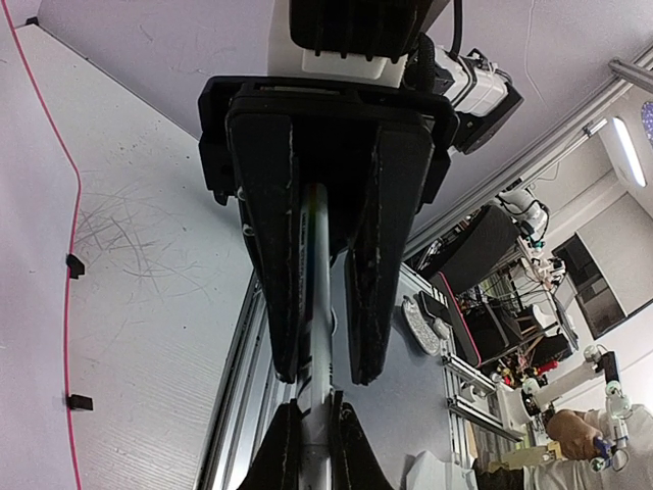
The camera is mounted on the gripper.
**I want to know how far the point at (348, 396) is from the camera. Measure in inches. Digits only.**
20.6

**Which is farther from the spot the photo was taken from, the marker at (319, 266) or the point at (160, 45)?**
point at (160, 45)

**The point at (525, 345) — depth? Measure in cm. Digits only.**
356.1

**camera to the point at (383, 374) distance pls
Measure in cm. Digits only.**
61.0

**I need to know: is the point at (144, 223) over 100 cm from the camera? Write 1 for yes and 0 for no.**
0

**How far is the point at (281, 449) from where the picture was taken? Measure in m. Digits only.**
0.067

